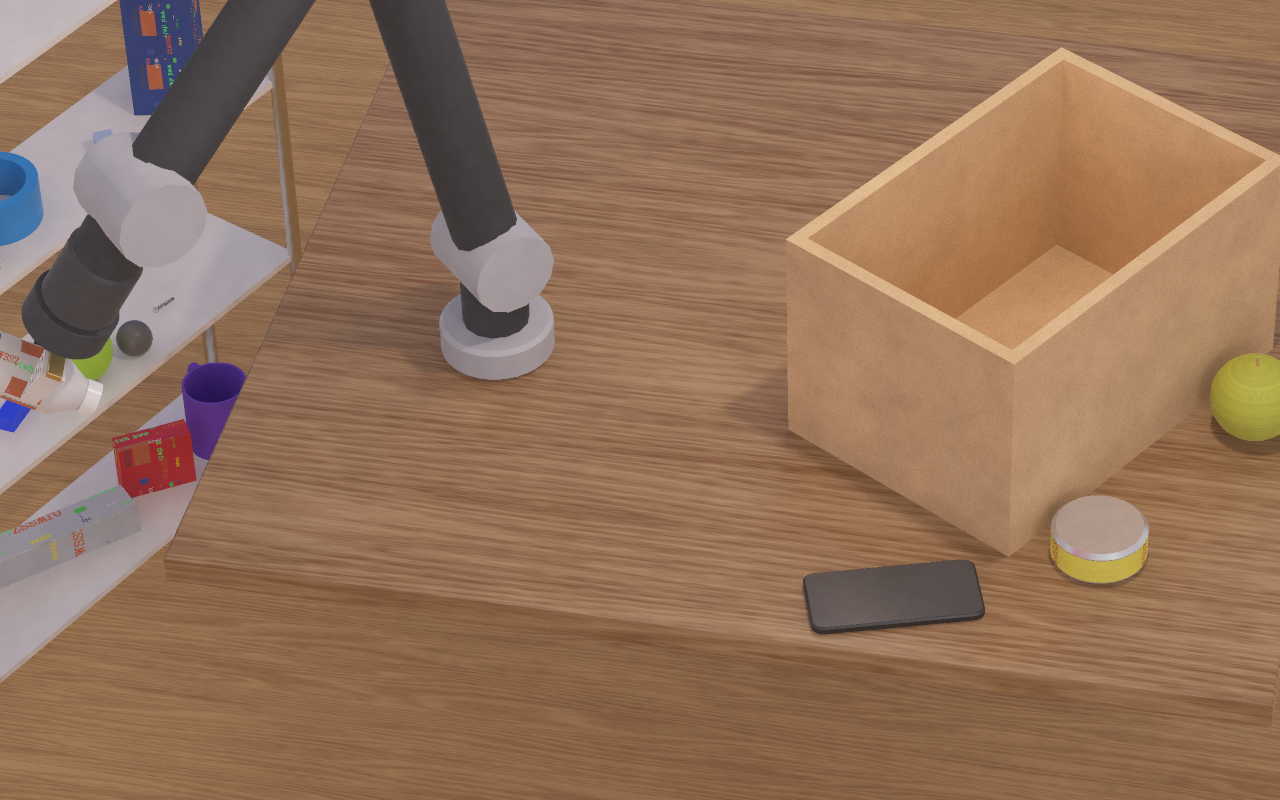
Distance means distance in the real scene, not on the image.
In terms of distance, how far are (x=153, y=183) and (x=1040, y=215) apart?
93.9 cm

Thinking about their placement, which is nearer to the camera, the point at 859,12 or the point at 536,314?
the point at 536,314

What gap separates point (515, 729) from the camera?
15.526 feet

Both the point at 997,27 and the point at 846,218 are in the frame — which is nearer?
the point at 846,218

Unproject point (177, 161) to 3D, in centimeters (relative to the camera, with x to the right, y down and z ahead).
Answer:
(-38.3, -19.8, 368.3)

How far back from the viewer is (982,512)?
389.6 centimetres

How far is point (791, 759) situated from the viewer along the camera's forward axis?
15.371 ft

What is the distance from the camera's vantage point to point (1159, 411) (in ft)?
13.101

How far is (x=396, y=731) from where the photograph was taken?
4.736m

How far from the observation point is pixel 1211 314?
156.93 inches

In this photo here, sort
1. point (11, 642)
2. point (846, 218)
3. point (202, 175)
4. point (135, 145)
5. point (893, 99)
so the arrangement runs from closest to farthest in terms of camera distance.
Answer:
point (135, 145)
point (846, 218)
point (893, 99)
point (11, 642)
point (202, 175)

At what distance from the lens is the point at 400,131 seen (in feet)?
14.454

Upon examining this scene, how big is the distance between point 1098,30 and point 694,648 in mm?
2005

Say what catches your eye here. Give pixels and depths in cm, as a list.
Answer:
- bottle [22,369]: 382.8 cm
- phone [893,596]: 385.6 cm

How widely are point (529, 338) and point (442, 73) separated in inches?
12.81

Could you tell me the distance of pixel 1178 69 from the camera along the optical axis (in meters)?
4.443

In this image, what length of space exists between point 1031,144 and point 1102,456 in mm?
334

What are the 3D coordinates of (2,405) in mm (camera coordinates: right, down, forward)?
(-686, 6, 4782)
